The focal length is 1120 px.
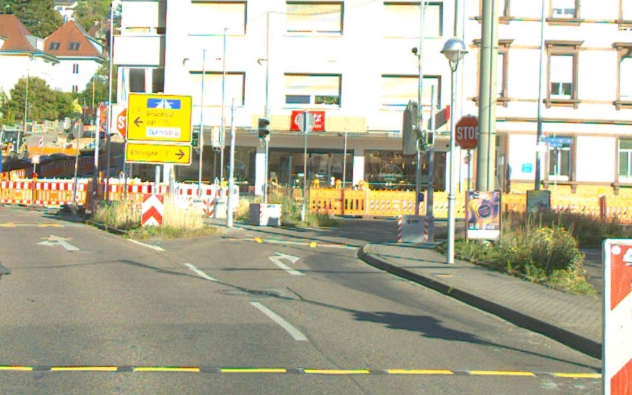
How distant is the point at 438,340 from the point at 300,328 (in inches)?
55.3

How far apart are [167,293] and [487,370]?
617 cm

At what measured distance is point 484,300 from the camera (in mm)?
14363

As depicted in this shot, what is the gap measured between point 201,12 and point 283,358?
135ft

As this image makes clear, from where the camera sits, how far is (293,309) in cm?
1305

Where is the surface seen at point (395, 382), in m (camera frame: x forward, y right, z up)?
(8.52, 0.59, -1.32)

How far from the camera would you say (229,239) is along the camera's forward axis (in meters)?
26.1

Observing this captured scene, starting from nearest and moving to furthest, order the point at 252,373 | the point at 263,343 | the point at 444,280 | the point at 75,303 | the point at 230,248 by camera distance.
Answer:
the point at 252,373 → the point at 263,343 → the point at 75,303 → the point at 444,280 → the point at 230,248

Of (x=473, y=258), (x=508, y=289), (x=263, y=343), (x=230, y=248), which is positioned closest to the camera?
(x=263, y=343)

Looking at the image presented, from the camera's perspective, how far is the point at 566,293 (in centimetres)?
1538

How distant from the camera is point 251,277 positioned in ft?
56.1

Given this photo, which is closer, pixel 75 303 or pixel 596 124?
pixel 75 303

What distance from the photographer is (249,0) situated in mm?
49070

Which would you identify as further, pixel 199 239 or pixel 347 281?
pixel 199 239

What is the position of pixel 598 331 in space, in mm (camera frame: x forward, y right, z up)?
(11367, 2748, -1244)

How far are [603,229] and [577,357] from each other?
2038 cm

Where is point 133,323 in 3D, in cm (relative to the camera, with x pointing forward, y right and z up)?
(1162, -190, -125)

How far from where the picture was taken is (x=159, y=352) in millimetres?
9510

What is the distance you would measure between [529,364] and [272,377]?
7.66 feet

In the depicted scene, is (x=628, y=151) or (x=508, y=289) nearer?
(x=508, y=289)

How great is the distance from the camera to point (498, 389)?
8485mm

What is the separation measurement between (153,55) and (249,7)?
4895 millimetres

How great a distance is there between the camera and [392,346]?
34.2 feet
